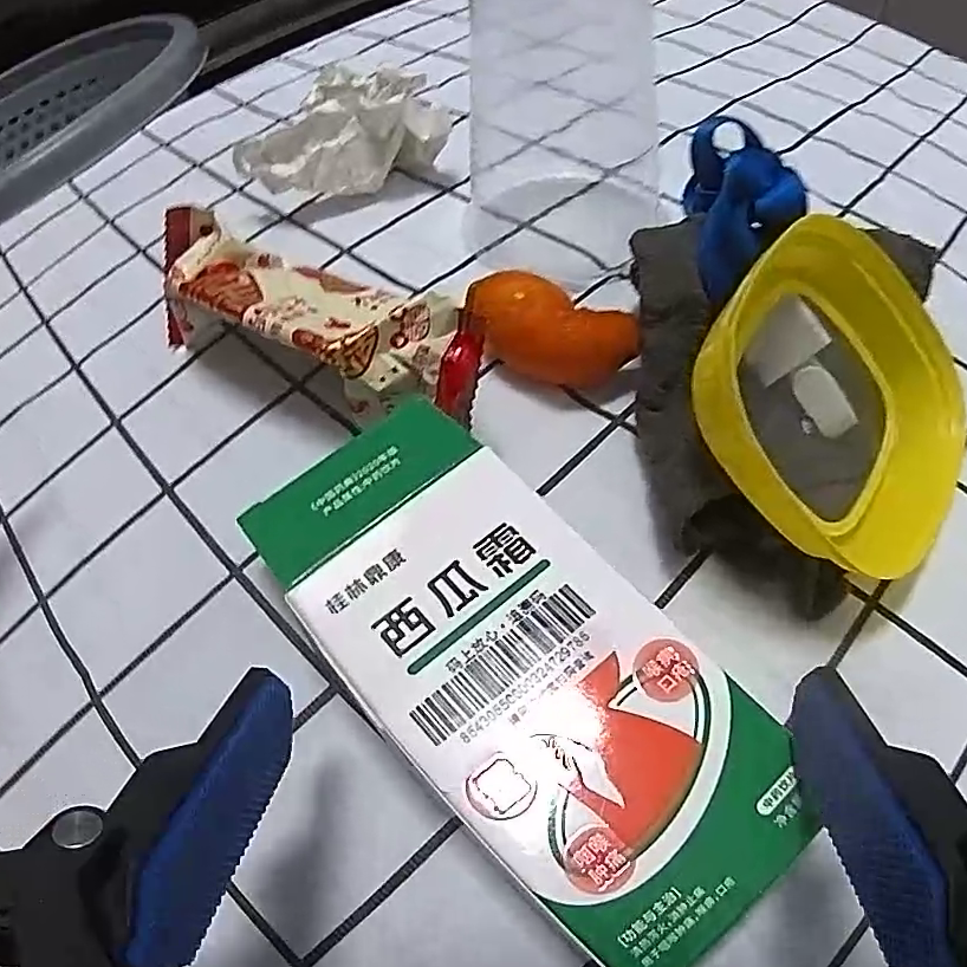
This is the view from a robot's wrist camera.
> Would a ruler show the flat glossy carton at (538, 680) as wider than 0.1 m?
no
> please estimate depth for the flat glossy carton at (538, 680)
123 mm
